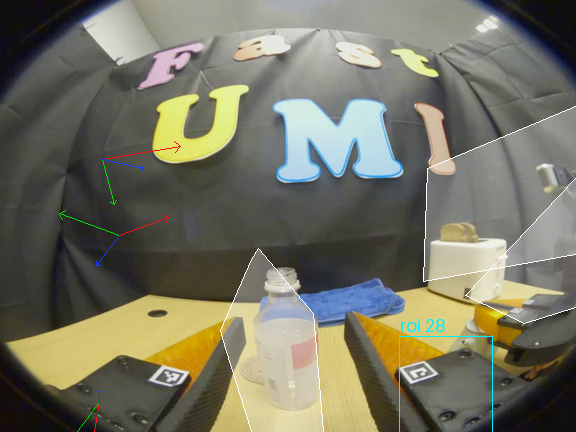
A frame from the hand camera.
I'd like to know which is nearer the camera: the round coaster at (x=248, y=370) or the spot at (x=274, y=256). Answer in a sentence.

Comparing the round coaster at (x=248, y=370) and the spot at (x=274, y=256), the smaller distance from the camera belongs to the round coaster at (x=248, y=370).

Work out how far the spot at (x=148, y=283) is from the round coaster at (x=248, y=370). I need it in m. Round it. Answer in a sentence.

The distance separating the spot at (x=148, y=283) and the round coaster at (x=248, y=370) is roughly 0.54 meters.

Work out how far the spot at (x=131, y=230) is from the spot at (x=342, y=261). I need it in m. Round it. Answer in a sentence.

The straight-line distance between the spot at (x=131, y=230) and the spot at (x=342, y=261) is 0.69 meters.

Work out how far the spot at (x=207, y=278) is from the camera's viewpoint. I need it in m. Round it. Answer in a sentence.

The photo places the spot at (x=207, y=278) at a depth of 0.60 meters.

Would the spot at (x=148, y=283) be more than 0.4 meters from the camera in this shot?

Yep

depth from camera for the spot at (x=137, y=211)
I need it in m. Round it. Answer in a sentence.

The photo places the spot at (x=137, y=211) at a depth of 0.61 meters.

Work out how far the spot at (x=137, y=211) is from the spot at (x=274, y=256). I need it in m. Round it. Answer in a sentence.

The actual distance between the spot at (x=137, y=211) and the spot at (x=274, y=256) is close to 0.48 meters.

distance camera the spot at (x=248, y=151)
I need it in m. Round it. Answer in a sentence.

From the lens, the spot at (x=248, y=151) is about 0.61 meters away.

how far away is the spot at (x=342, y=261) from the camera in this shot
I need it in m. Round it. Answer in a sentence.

The distance between the lens and the spot at (x=342, y=261) is 0.59 meters.

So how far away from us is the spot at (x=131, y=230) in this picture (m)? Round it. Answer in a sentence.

The spot at (x=131, y=230) has a depth from the camera of 0.61 meters.

